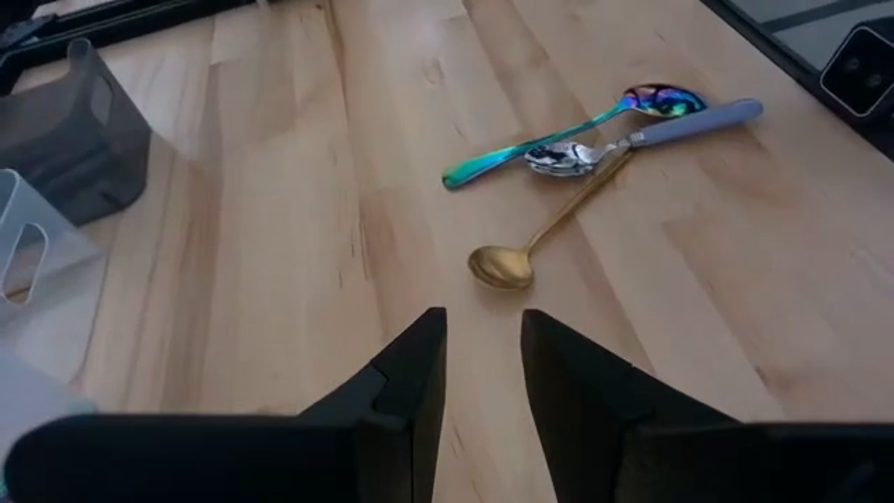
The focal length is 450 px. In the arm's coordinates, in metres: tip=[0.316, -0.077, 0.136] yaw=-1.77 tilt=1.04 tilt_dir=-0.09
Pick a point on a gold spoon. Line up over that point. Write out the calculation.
Gold spoon: at (500, 267)
Spot straight below the gripper: (521, 474)
Offset right in the image ≈ -0.001 m
Offset up in the image ≈ 0.108 m
Image right, in the arm's axes = (cos(yaw), sin(yaw)) = (cos(-1.77), sin(-1.77)) = (-0.198, -0.980)
Image up, in the arm's axes = (-sin(yaw), cos(yaw)) = (0.980, -0.198)
Move = offset right * image right + offset up * image up = -0.001 * (-0.198, -0.980) + 0.108 * (0.980, -0.198) = (0.106, -0.020) m
New position = tip + move = (0.316, -0.077) + (0.106, -0.020) = (0.422, -0.097) m
Length of the move = sqrt(0.106^2 + (-0.020)^2) = 0.108 m
Lined up before the move (within 0.02 m)? 0.108 >= 0.02, so no
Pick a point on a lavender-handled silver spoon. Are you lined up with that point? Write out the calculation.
Lavender-handled silver spoon: at (560, 159)
Spot straight below the gripper: (521, 474)
Offset right in the image ≈ 0.046 m
Offset up in the image ≈ 0.192 m
Image right, in the arm's axes = (cos(yaw), sin(yaw)) = (cos(-1.77), sin(-1.77)) = (-0.198, -0.980)
Image up, in the arm's axes = (-sin(yaw), cos(yaw)) = (0.980, -0.198)
Move = offset right * image right + offset up * image up = 0.046 * (-0.198, -0.980) + 0.192 * (0.980, -0.198) = (0.179, -0.083) m
New position = tip + move = (0.316, -0.077) + (0.179, -0.083) = (0.495, -0.160) m
Length of the move = sqrt(0.179^2 + (-0.083)^2) = 0.197 m
Lined up (within 0.02 m)? 0.197 >= 0.02, so no
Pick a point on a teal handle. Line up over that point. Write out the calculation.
Teal handle: at (461, 173)
Spot straight below the gripper: (521, 474)
Offset right in the image ≈ -0.023 m
Offset up in the image ≈ 0.195 m
Image right, in the arm's axes = (cos(yaw), sin(yaw)) = (cos(-1.77), sin(-1.77)) = (-0.198, -0.980)
Image up, in the arm's axes = (-sin(yaw), cos(yaw)) = (0.980, -0.198)
Move = offset right * image right + offset up * image up = -0.023 * (-0.198, -0.980) + 0.195 * (0.980, -0.198) = (0.196, -0.016) m
New position = tip + move = (0.316, -0.077) + (0.196, -0.016) = (0.512, -0.093) m
Length of the move = sqrt(0.196^2 + (-0.016)^2) = 0.197 m
Lined up before the move (within 0.02 m)? 0.197 >= 0.02, so no
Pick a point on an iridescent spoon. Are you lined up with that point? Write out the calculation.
Iridescent spoon: at (660, 99)
Spot straight below the gripper: (521, 474)
Offset right in the image ≈ 0.123 m
Offset up in the image ≈ 0.238 m
Image right, in the arm's axes = (cos(yaw), sin(yaw)) = (cos(-1.77), sin(-1.77)) = (-0.198, -0.980)
Image up, in the arm's axes = (-sin(yaw), cos(yaw)) = (0.980, -0.198)
Move = offset right * image right + offset up * image up = 0.123 * (-0.198, -0.980) + 0.238 * (0.980, -0.198) = (0.209, -0.168) m
New position = tip + move = (0.316, -0.077) + (0.209, -0.168) = (0.525, -0.245) m
Length of the move = sqrt(0.209^2 + (-0.168)^2) = 0.268 m
Lined up (within 0.02 m)? 0.268 >= 0.02, so no
